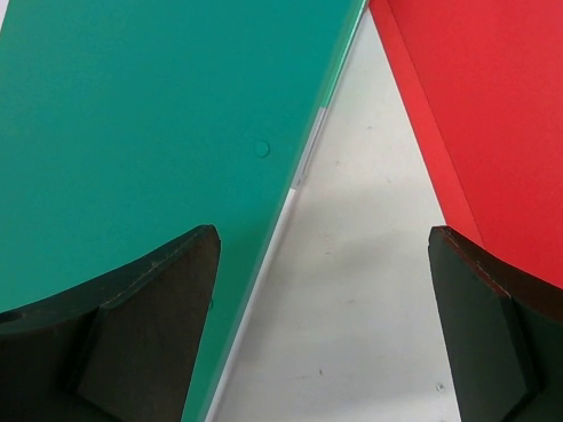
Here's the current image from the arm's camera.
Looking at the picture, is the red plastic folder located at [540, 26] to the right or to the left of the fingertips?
right

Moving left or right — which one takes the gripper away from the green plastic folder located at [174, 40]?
right

